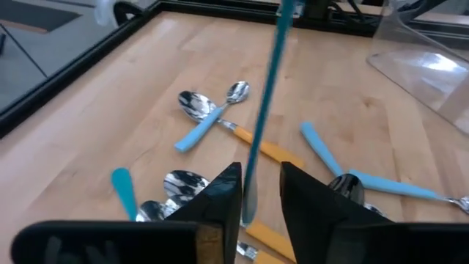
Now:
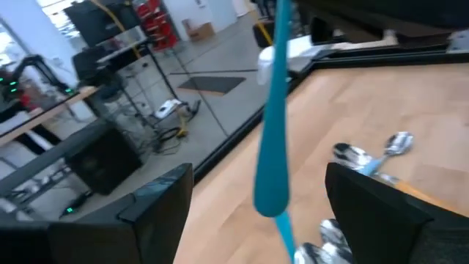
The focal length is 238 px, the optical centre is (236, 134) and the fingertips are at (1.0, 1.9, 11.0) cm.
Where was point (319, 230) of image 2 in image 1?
[163, 186]
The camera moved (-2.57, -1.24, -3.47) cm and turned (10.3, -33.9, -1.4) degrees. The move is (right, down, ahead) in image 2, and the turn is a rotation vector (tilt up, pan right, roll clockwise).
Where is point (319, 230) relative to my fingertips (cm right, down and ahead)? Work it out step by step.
Same point in image 1: (163, 186)
Lens distortion: small, but the parallax is too slight for a reliable depth
Depth by eye ~ 27.6 cm
Right of the camera ~ 9.8 cm
Down from the camera ~ 11.3 cm
Offset = (right, down, depth) - fingertips = (9.8, 11.3, 27.6) - (1.0, 1.9, 11.0) = (8.8, 9.4, 16.6) cm
Is that point where the fingertips would close? no
